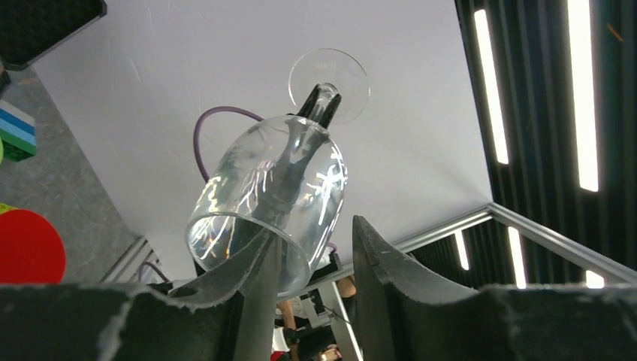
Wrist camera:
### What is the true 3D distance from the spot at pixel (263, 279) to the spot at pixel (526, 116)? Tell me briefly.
Somewhere around 8 ft.

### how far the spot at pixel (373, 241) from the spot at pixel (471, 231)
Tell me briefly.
Roughly 13 ft in a straight line.

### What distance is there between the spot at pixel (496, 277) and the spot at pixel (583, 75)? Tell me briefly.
About 8 ft.

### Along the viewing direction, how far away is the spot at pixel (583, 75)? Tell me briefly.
5 ft, roughly.

